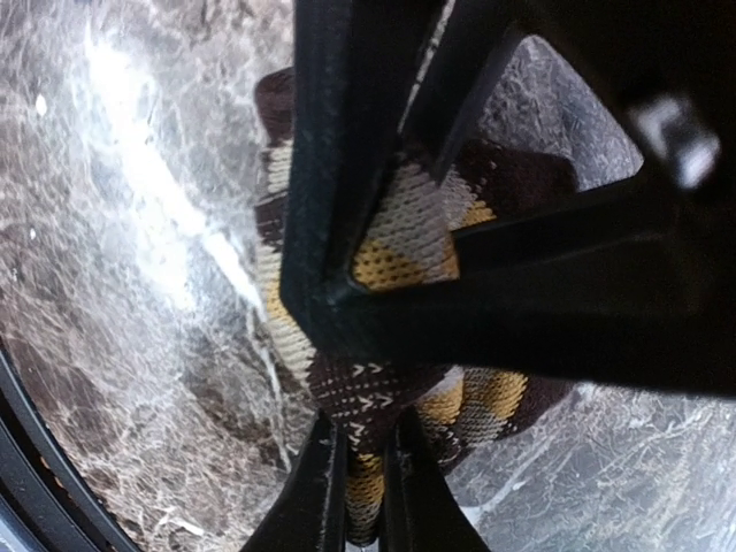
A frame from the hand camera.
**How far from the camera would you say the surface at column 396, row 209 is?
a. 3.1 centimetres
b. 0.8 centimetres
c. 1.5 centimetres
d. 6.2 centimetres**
d

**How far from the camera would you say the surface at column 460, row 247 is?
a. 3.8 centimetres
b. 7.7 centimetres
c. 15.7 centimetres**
b

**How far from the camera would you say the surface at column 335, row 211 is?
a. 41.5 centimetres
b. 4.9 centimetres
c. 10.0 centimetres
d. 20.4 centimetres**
b

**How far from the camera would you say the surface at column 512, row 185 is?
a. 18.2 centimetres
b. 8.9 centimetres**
b

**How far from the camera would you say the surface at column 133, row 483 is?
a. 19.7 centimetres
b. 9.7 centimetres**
b

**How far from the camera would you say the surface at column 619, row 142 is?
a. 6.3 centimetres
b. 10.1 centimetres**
b

